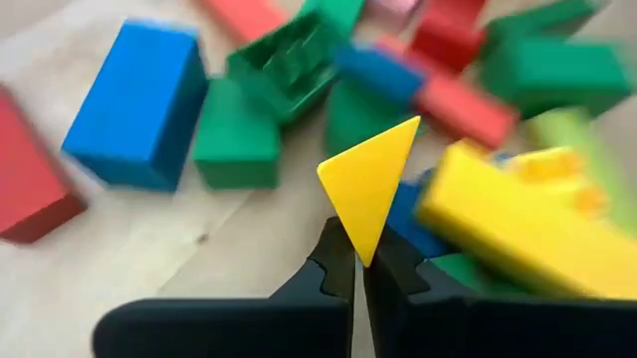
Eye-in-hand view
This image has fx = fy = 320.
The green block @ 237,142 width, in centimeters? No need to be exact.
3 cm, roughly.
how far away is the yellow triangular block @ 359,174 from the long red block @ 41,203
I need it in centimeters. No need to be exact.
That's roughly 11 cm.
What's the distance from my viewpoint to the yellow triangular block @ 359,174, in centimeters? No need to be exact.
It's roughly 9 cm from the lens.
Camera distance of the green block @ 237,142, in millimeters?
It's about 119 mm away.
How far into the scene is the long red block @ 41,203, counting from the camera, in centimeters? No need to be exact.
The camera is 11 cm from the long red block @ 41,203.
